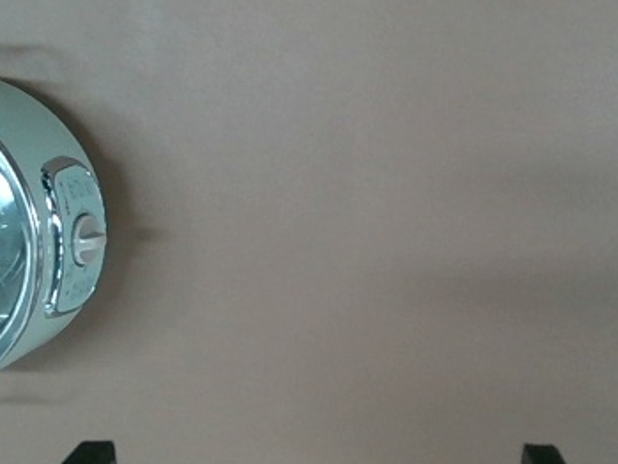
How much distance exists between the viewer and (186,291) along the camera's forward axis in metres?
0.63

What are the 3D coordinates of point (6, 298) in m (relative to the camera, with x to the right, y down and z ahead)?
(-0.240, 0.053, 0.564)

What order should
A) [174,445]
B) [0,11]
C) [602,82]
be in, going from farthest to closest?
1. [174,445]
2. [0,11]
3. [602,82]

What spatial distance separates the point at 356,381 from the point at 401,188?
0.599 feet

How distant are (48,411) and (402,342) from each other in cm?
33.8

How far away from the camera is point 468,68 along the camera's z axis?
57.6 centimetres

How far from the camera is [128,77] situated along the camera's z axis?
1.980 feet

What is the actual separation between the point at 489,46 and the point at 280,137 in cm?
19.5

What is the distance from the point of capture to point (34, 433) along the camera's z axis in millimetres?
669

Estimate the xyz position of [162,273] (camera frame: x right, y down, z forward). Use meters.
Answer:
(-0.131, 0.037, 0.631)

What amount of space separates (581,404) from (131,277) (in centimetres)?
42.8

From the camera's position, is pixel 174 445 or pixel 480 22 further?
pixel 174 445

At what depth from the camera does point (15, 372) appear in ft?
2.17

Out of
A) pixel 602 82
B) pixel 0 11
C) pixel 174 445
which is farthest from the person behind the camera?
pixel 174 445

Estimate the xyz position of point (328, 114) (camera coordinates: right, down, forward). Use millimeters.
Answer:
(17, -102, 593)

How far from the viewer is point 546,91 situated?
0.57m

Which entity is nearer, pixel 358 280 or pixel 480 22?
pixel 480 22

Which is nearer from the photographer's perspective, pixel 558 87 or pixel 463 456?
pixel 558 87

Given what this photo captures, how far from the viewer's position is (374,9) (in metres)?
0.57

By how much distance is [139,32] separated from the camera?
59.6 cm

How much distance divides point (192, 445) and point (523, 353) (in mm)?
320

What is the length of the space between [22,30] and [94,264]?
0.708ft

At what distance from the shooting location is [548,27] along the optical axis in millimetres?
564
